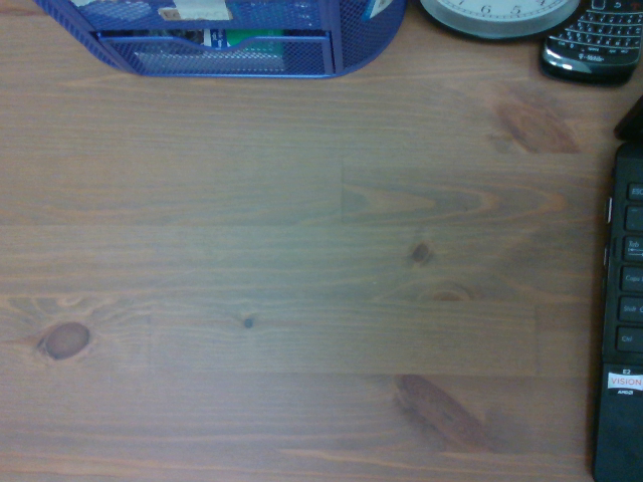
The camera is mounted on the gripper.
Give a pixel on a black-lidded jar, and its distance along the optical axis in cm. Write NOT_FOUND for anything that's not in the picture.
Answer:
NOT_FOUND
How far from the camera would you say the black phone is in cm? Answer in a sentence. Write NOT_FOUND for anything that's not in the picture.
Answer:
From where the picture was taken, the black phone is about 35.5 centimetres away.
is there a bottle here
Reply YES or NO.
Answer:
NO.
